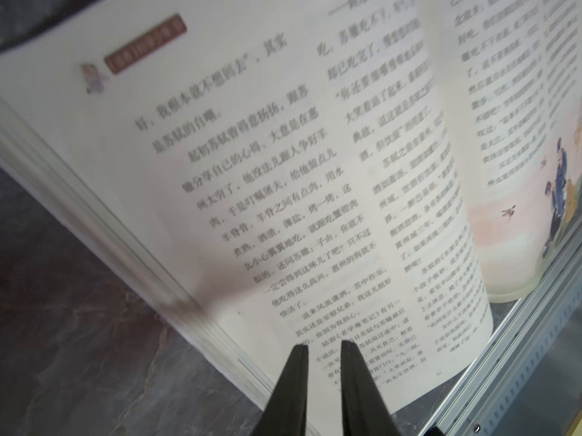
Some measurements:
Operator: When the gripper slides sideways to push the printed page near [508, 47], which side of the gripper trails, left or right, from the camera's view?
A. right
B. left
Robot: B
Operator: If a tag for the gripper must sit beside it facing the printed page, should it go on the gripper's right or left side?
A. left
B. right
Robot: B
